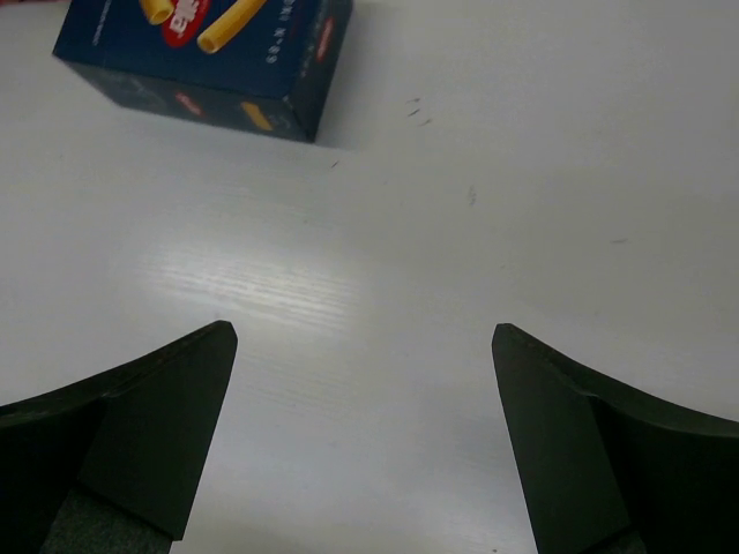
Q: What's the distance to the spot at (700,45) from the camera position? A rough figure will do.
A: Somewhere near 14 inches.
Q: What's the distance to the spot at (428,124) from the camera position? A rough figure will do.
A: Somewhere near 15 inches.
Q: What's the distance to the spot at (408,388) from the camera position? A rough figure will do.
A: Somewhere near 14 inches.
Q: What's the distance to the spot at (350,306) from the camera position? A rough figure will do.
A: Somewhere near 14 inches.
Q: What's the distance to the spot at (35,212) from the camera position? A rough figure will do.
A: Somewhere near 16 inches.
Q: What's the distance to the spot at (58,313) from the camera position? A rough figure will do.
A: Somewhere near 15 inches.
